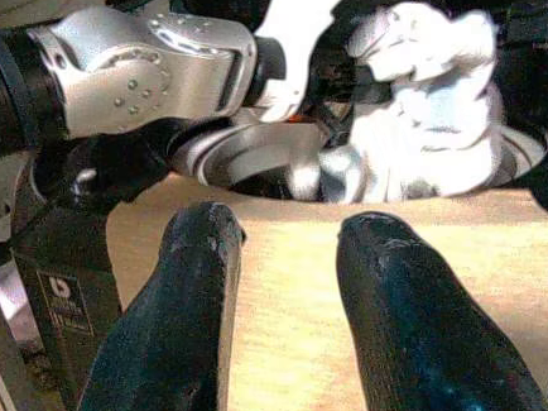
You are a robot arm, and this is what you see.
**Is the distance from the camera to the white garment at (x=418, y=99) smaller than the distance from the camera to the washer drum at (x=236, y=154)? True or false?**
true

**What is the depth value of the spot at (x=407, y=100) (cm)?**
approximately 38.0 cm

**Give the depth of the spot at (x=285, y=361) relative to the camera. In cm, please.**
approximately 36.9 cm

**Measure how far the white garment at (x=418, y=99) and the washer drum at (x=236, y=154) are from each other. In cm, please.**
approximately 35.7 cm

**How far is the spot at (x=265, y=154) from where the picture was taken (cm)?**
approximately 72.2 cm

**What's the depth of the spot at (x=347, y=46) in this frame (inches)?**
approximately 14.5 in

